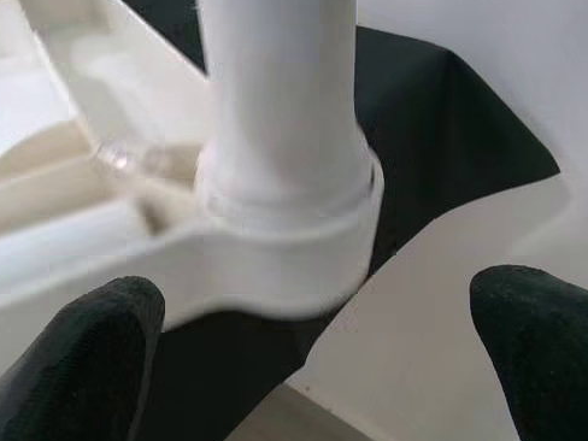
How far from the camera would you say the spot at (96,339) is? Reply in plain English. That's 3 inches.
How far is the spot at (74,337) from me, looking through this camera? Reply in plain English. Close to 3 inches.
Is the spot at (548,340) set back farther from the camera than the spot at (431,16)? No.
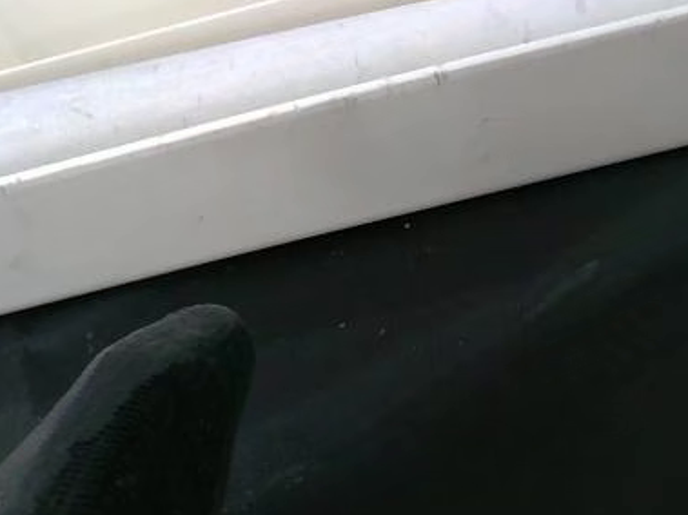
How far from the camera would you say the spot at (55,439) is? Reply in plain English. That's 3 inches.
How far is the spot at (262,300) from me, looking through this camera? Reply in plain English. Close to 7 inches.
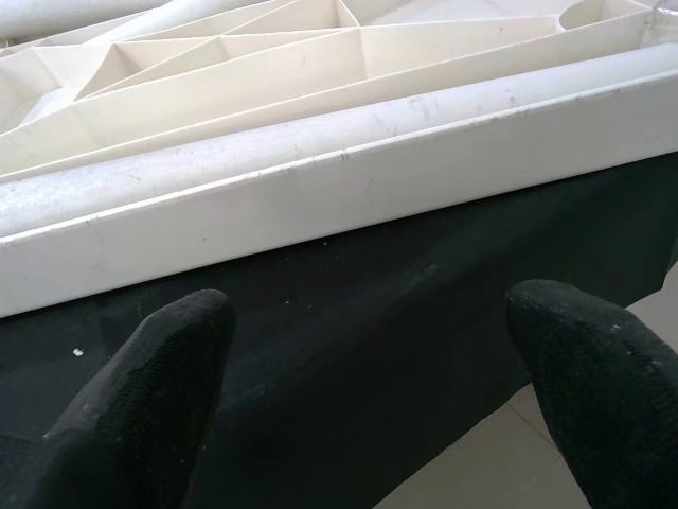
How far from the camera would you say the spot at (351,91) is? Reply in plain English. That's 7 inches.
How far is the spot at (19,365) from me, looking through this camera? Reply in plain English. Close to 6 inches.
